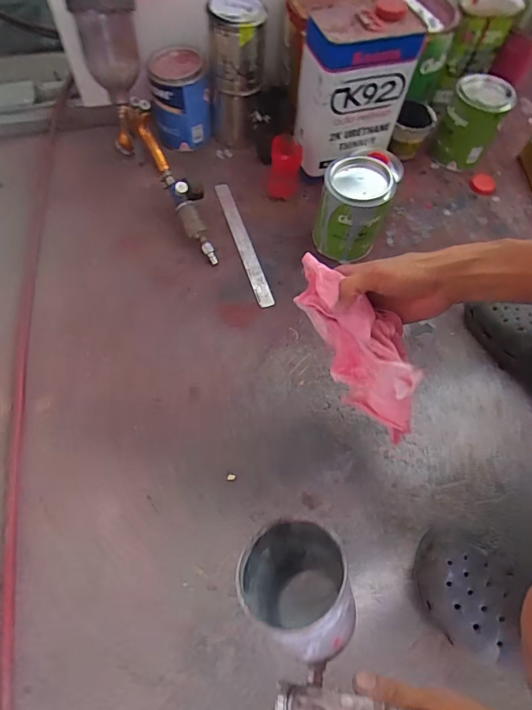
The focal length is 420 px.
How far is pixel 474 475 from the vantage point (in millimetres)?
578

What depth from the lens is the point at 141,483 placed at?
1.790ft

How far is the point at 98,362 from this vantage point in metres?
0.632

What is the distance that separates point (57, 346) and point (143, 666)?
44.2 centimetres

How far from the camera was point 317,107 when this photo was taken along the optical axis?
27.35 inches

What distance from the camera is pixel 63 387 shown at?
613mm

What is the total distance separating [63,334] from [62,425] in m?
0.156

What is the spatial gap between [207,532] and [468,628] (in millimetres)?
311

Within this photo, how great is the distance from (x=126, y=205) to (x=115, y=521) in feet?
1.798

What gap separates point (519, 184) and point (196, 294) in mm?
728

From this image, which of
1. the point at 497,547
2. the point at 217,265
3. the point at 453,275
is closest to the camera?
the point at 453,275

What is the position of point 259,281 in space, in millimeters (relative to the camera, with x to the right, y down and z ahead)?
(-11, -125, 712)

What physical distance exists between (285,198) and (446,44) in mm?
424

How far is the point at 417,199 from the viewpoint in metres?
0.808

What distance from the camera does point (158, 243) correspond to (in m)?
0.737

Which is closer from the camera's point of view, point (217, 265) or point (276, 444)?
point (276, 444)

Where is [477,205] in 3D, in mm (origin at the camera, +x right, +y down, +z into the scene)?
(423, -298, 841)

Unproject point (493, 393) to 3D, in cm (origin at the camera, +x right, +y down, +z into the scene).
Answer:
(34.5, 5.8, 63.9)

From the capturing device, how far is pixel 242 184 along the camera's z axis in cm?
82.3

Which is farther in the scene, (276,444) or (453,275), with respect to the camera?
(276,444)

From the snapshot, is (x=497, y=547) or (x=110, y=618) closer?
(x=110, y=618)

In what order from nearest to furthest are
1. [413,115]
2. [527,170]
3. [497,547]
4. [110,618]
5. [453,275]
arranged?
[453,275], [110,618], [497,547], [413,115], [527,170]

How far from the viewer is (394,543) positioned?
1.730ft
